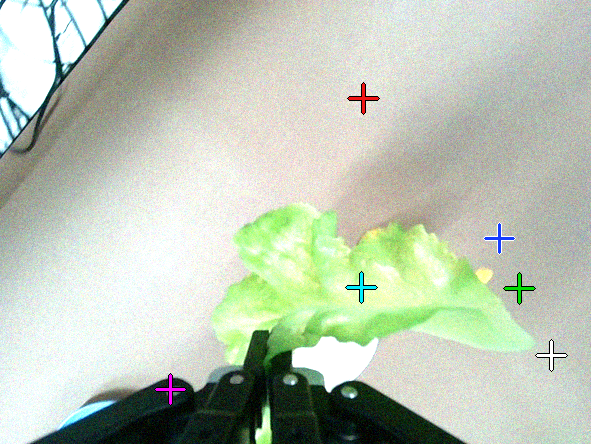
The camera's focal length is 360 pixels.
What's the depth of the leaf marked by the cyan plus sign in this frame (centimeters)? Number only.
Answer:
15.6
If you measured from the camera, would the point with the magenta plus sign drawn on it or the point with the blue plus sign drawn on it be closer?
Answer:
point with the magenta plus sign drawn on it
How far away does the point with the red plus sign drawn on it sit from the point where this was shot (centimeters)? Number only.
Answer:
44.7
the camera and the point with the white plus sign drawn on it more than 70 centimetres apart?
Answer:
no
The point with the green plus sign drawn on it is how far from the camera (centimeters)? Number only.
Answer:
48.6
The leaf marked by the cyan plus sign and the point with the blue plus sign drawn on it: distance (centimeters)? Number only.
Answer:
40.0
